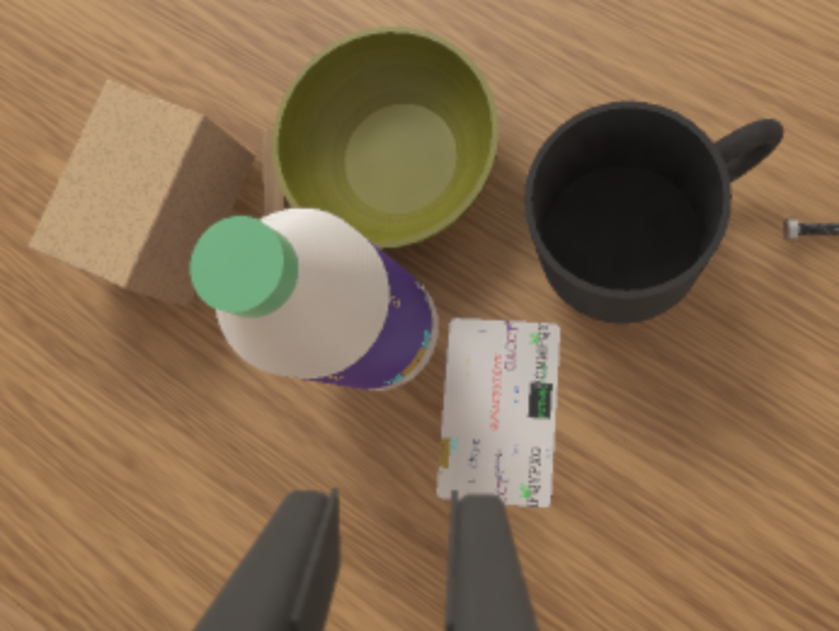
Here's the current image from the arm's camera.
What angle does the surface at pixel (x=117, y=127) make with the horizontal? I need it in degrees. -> ~0 degrees
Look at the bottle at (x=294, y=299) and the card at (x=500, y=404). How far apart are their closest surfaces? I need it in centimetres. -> ~0.6 cm
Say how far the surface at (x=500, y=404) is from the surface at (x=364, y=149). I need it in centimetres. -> ~14.7 cm
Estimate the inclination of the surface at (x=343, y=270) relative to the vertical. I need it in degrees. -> ~29 degrees
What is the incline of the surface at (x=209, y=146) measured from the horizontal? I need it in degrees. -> ~90 degrees
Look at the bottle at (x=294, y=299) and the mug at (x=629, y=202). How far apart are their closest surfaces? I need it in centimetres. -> ~5.6 cm
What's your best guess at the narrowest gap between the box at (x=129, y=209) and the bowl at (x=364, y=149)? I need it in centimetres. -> ~2.5 cm
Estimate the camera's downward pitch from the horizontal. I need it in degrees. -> ~75 degrees
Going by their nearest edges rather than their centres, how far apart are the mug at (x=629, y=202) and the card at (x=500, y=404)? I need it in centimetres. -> ~1.1 cm
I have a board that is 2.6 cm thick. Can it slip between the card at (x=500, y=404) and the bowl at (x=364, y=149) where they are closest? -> yes
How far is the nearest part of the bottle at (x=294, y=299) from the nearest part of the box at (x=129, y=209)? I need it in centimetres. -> ~6.7 cm
